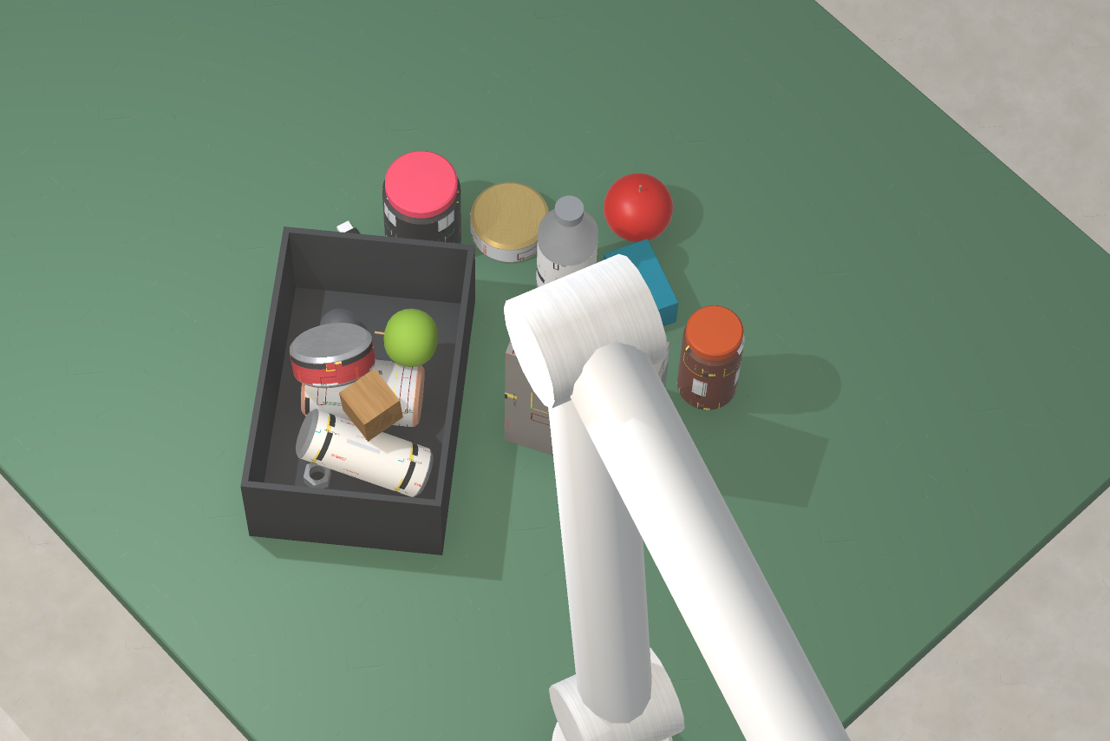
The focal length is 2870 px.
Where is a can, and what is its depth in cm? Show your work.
Pixel: (362, 455)
Opposite edges: (300, 430), (428, 475)
Apparent span = sqrt((428 - 300)^2 + (475 - 430)^2) = 136 px
Physical span ≈ 13.9 cm
Distance = focal length * physical span / apparent span = 2870 * 13.9 / 136 = 293.3 cm
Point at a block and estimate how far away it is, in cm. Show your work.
Pixel: (371, 404)
Opposite edges: (355, 382), (387, 427)
Apparent span = sqrt((387 - 355)^2 + (427 - 382)^2) = 55 px
Physical span ≈ 5.7 cm
Distance = focal length * physical span / apparent span = 2870 * 5.7 / 55 = 297.4 cm
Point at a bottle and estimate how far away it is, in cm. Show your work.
Pixel: (565, 241)
Opposite edges: (538, 241), (597, 243)
Apparent span = sqrt((597 - 538)^2 + (243 - 241)^2) = 59 px
Physical span ≈ 6.1 cm
Distance = focal length * physical span / apparent span = 2870 * 6.1 / 59 = 296.7 cm
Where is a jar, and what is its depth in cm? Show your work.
Pixel: (710, 357)
Opposite edges: (681, 353), (740, 361)
Apparent span = sqrt((740 - 681)^2 + (361 - 353)^2) = 60 px
Physical span ≈ 6.1 cm
Distance = focal length * physical span / apparent span = 2870 * 6.1 / 60 = 291.8 cm
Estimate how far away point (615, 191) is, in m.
3.083
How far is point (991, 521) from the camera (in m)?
2.979
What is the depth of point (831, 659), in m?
2.904
